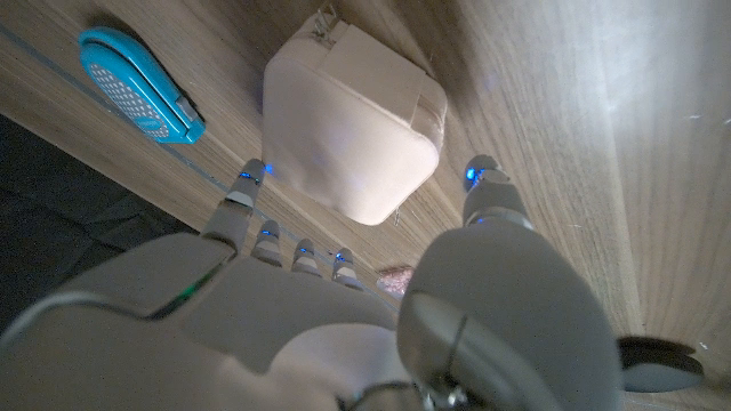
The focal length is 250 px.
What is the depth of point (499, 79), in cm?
13.6
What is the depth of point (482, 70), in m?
0.14
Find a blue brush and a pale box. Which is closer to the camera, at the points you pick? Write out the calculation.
Blue brush: at (141, 85), depth ≈ 19.2 cm
Pale box: at (348, 119), depth ≈ 12.3 cm
Comparison: 12.3 < 19.2
Closer: pale box
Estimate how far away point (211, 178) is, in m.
0.33
